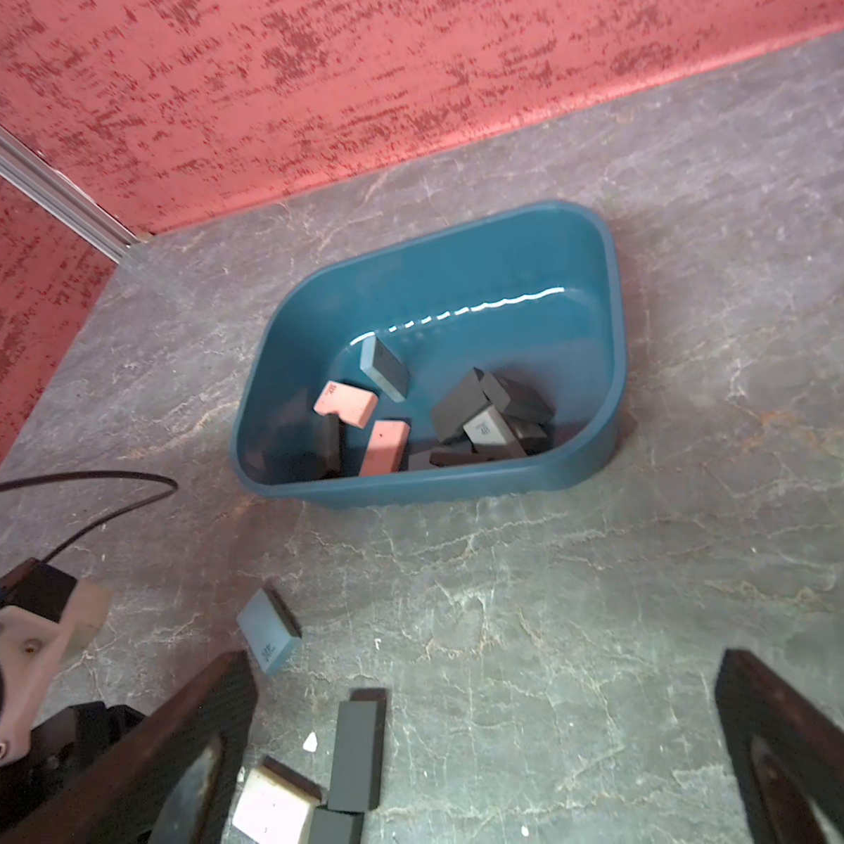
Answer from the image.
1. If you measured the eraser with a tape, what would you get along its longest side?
Somewhere around 0.046 meters.
